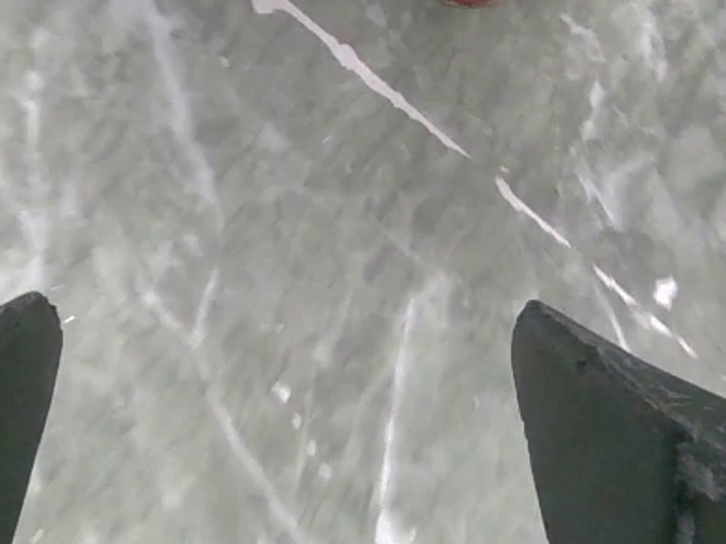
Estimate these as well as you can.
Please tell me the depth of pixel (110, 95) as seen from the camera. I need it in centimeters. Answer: 27.5 centimeters.
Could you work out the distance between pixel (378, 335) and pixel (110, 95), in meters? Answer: 0.126 meters.
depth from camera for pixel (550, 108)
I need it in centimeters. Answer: 25.7 centimeters.
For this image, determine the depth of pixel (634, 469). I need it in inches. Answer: 3.8 inches.
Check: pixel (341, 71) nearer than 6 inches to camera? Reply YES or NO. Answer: NO.
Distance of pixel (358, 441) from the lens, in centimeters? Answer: 27.5 centimeters.
